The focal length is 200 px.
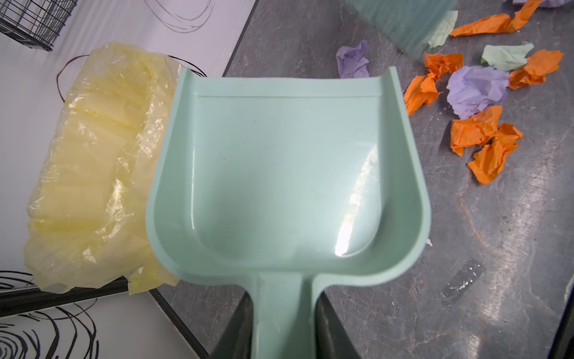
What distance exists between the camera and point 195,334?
1.411 ft

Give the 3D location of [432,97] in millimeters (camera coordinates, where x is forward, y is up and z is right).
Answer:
(319, 126, 236)

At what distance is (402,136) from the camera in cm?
11.6

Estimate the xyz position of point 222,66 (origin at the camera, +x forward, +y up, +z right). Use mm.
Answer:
(604, 326, -188)

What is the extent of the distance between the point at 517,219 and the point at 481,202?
0.127ft

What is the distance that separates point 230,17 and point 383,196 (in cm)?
67.2

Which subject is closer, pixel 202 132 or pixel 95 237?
pixel 202 132

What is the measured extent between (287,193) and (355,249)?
51mm

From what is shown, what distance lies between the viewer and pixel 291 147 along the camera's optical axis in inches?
5.30

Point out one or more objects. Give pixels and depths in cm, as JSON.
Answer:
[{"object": "mint-green dustpan", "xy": [285, 173], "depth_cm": 13.1}, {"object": "yellow bag", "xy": [93, 156], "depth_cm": 23.1}]

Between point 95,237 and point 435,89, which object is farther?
point 435,89

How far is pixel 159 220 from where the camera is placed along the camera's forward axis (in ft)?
0.333

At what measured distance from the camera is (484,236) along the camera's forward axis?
0.877 ft

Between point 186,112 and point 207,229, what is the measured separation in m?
0.075

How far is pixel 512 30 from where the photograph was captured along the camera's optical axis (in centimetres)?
30.2

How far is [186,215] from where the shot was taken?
124 mm

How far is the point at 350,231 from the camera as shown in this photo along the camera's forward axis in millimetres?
121

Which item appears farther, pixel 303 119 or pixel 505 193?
pixel 505 193
